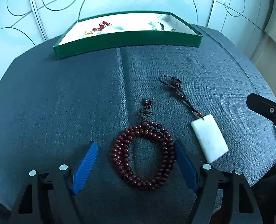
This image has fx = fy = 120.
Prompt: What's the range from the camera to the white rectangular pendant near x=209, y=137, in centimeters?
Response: Looks like 11.9 cm.

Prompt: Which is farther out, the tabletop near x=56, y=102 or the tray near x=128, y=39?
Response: The tray.

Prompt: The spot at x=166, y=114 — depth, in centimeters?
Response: 13.8 cm.

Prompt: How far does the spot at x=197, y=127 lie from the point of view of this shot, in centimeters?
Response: 12.6 cm.

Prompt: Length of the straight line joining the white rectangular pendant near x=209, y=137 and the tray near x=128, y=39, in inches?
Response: Looks like 8.5 in.

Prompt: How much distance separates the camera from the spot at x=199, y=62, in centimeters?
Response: 19.8 cm or so.

